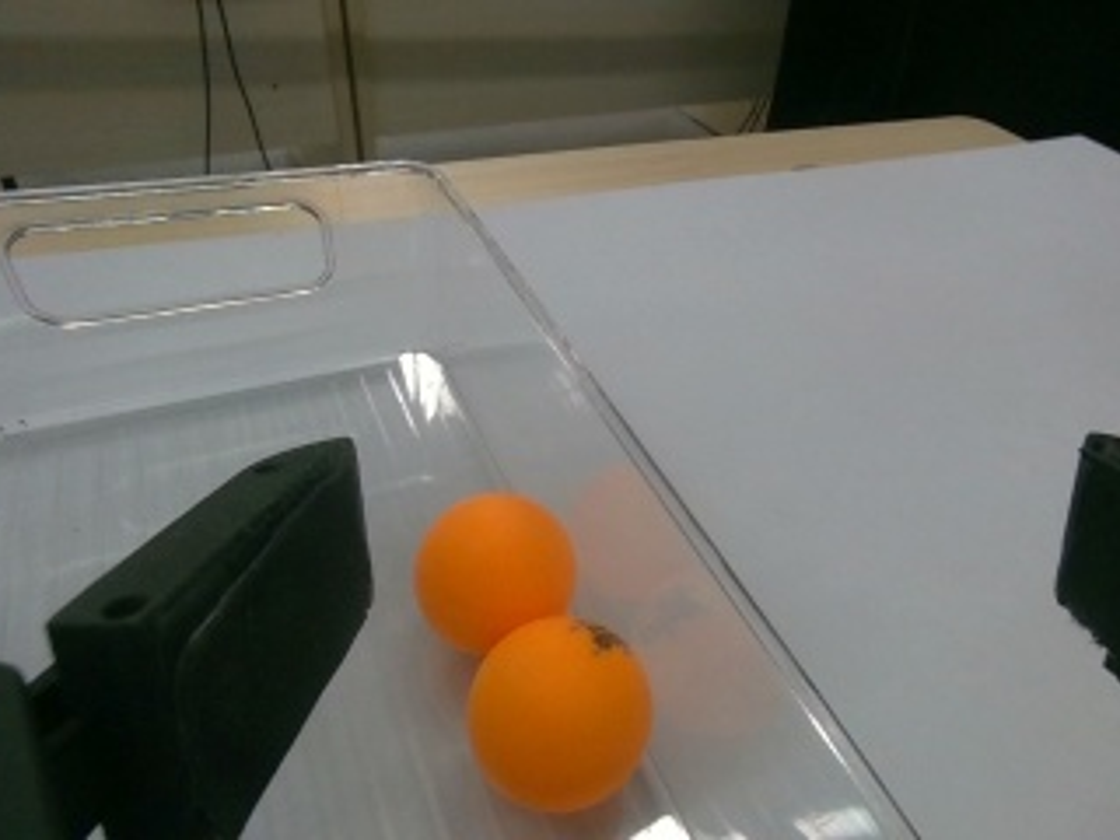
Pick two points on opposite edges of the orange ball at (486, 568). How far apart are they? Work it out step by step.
Physical span ≈ 3.8 cm
Edge pixels: (421, 603), (561, 530)
Span in pixels = sqrt((561 - 421)^2 + (603 - 530)^2) = 158 px
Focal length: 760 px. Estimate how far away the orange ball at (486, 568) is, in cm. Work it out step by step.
Depth = focal length * physical span / span in pixels = 760 * 3.8 / 158 = 18.3 cm
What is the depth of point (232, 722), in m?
0.064
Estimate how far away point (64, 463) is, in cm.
23.4
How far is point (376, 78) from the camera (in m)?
1.373
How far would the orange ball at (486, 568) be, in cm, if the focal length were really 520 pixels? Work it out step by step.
Depth = focal length * physical span / span in pixels = 520 * 3.8 / 158 = 12.5 cm
